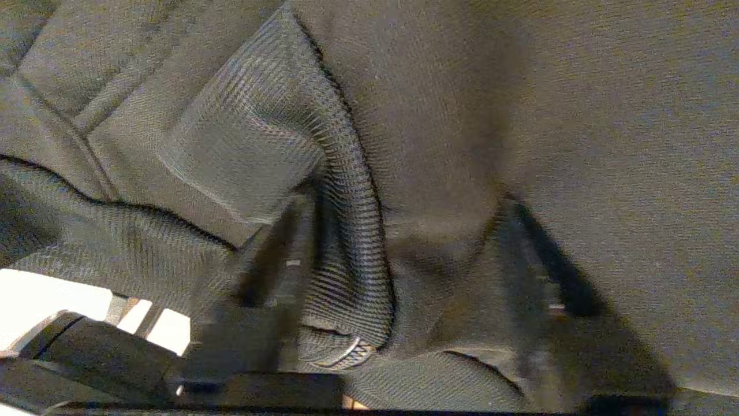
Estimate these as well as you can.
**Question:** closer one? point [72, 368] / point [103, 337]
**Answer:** point [72, 368]

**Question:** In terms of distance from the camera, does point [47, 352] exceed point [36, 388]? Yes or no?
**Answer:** yes

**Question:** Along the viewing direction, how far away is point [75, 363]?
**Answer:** approximately 0.328 metres

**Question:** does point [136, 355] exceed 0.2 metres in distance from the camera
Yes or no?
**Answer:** yes

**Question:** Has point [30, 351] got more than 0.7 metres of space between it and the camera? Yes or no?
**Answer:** no

